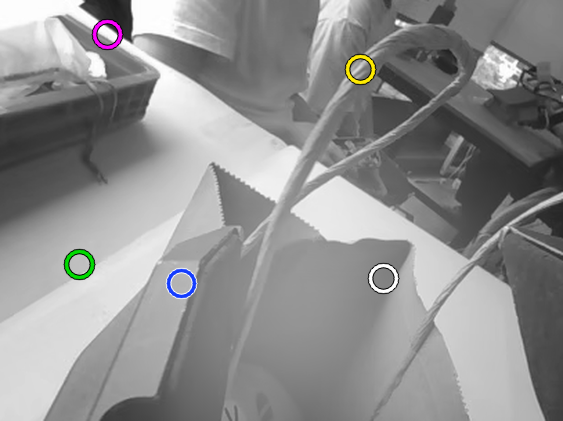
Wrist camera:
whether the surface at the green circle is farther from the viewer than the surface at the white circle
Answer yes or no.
Yes
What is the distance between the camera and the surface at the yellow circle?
Around 117 millimeters
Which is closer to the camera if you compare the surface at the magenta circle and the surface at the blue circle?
The surface at the blue circle
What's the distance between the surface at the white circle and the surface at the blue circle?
Around 180 millimeters
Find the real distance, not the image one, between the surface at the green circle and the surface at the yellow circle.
Around 300 millimeters
